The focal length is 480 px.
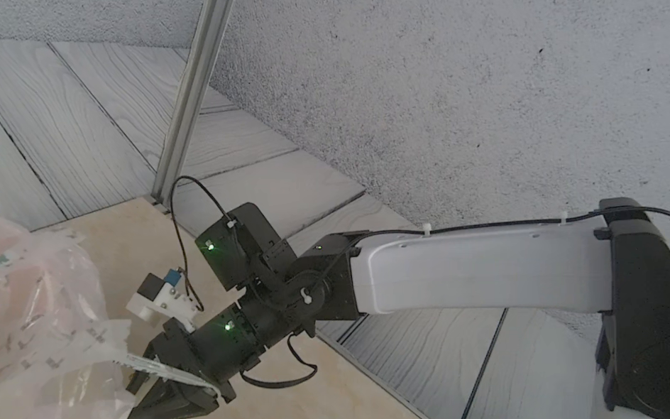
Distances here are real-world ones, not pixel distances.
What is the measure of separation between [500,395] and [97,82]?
2.368ft

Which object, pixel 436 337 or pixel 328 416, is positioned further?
pixel 436 337

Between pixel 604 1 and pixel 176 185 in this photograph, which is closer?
pixel 604 1

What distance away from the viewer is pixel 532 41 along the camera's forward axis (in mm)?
628

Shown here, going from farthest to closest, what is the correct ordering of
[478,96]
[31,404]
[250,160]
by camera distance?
[250,160] > [478,96] > [31,404]

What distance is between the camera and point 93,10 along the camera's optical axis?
0.557 metres

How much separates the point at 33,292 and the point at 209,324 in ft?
0.650

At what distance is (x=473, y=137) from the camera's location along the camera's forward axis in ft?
2.222

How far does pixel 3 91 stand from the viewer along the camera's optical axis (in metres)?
0.497

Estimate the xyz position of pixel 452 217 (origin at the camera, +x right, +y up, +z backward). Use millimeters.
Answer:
(159, -16, -712)

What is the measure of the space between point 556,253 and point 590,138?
330 millimetres

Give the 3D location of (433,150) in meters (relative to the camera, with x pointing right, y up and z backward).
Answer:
(0.129, 0.072, -0.698)

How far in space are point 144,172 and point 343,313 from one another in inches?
21.46

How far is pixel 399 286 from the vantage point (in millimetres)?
391

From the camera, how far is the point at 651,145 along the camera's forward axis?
0.612 metres

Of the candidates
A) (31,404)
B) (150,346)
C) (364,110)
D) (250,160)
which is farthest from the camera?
(250,160)

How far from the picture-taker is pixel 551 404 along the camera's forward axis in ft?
2.413

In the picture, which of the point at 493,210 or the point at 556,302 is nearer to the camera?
the point at 556,302

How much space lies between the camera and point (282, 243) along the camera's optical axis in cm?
42.4

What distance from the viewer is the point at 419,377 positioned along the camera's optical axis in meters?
0.787

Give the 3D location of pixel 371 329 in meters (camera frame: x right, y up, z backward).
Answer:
(0.055, -0.192, -0.797)

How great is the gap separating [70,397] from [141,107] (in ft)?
1.796

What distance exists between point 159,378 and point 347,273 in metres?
0.192
